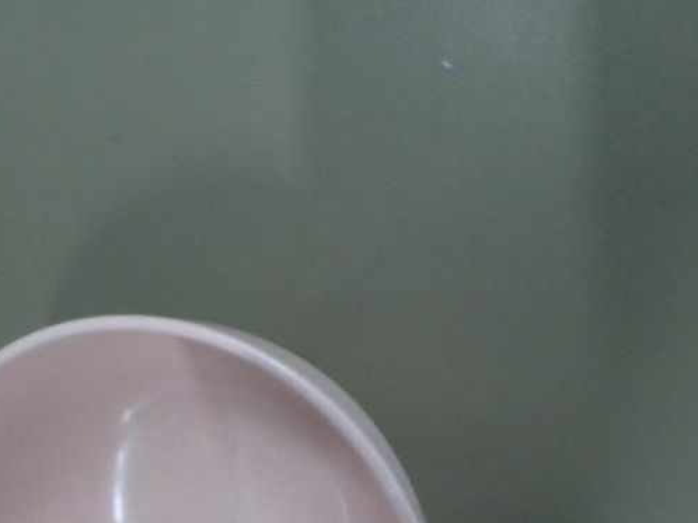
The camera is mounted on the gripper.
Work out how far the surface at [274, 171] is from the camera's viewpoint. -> Close to 19.8 centimeters.
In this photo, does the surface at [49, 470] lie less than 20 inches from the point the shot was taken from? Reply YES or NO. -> YES
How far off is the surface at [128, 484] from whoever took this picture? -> About 19.9 centimeters.
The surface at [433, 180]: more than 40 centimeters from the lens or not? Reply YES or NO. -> NO
